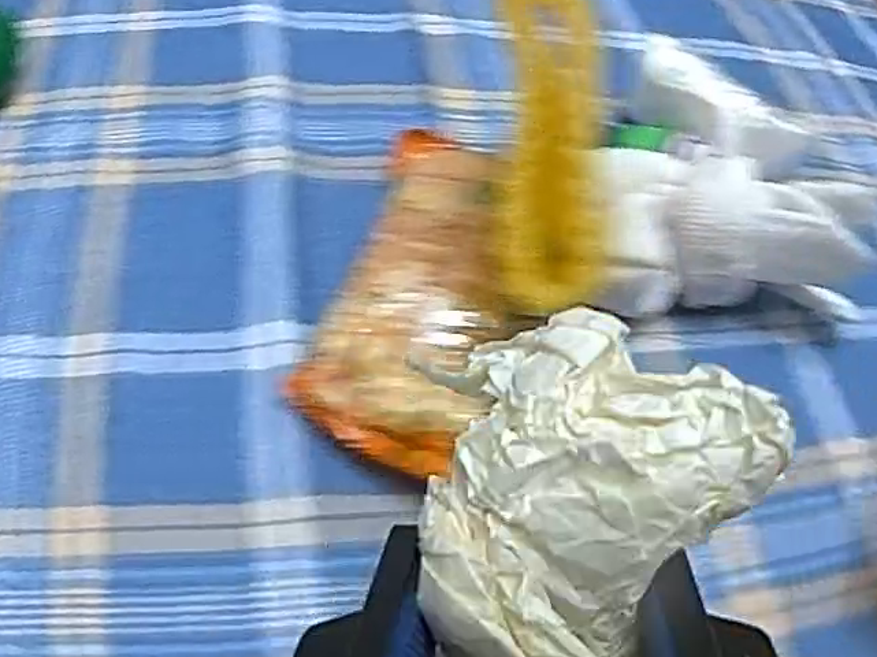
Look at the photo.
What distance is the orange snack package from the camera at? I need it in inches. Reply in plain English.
The image puts the orange snack package at a depth of 8 inches.
